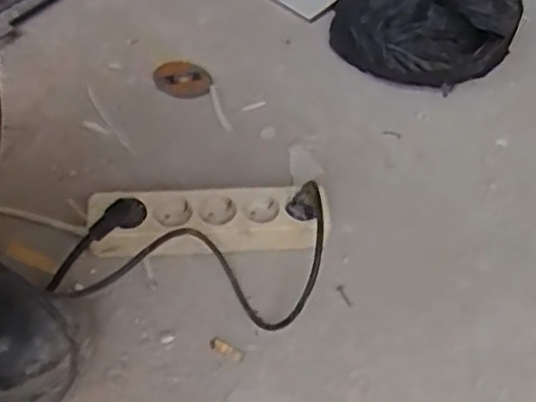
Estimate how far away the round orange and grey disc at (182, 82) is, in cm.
90.2
